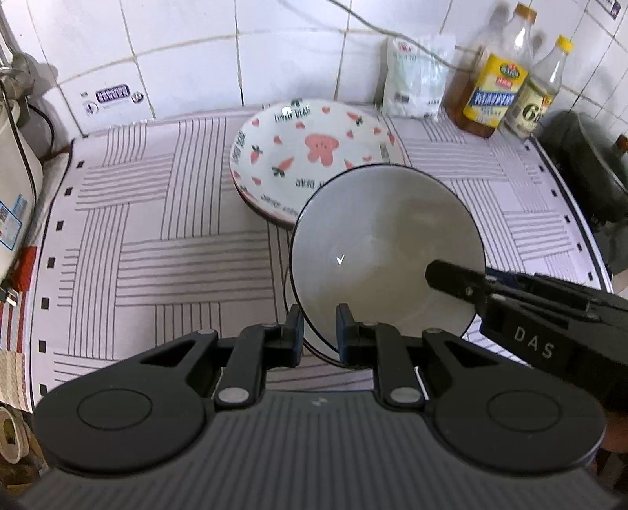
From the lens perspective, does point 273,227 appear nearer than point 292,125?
Yes

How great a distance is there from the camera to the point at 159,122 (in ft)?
1.261

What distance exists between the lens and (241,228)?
0.318m

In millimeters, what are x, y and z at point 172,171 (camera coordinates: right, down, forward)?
(-189, -99, 346)

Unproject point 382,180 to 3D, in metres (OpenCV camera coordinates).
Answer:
(0.039, -0.039, 0.170)

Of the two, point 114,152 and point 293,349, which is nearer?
point 293,349

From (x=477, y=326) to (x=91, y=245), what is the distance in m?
0.470

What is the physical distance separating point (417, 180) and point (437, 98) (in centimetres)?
31.7

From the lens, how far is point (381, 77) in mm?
408

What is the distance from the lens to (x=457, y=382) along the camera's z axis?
61 mm

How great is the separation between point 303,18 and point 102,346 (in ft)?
1.515

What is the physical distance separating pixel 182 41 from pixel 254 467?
437mm

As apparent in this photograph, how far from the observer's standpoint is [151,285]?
27.8cm

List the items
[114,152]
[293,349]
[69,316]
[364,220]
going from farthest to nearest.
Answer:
[114,152] > [69,316] > [364,220] > [293,349]

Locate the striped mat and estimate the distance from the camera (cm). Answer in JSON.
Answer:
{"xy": [157, 220], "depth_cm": 31.3}

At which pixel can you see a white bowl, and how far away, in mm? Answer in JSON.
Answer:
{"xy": [387, 251], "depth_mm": 181}

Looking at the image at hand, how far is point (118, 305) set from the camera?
0.865 ft

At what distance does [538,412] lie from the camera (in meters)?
0.044

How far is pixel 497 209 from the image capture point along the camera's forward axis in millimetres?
367

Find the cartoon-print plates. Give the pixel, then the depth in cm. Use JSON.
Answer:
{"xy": [310, 157], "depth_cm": 34.0}
